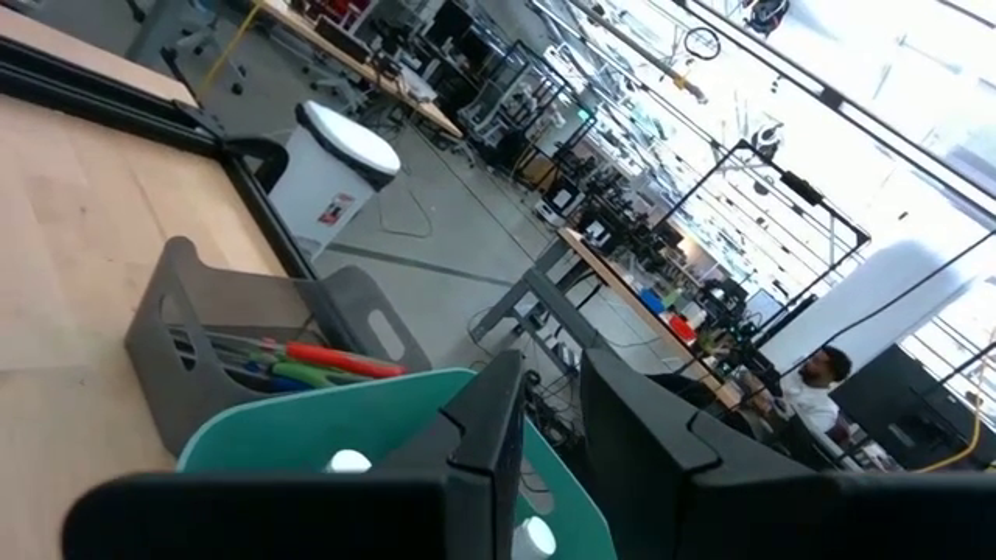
If I draw an arrow from the white cap located at (354, 459) to the gripper, does it point right or left? Right.
If I poke the teal bin located at (274, 434) on its right side, will it slide toward the centre of the photo? No.
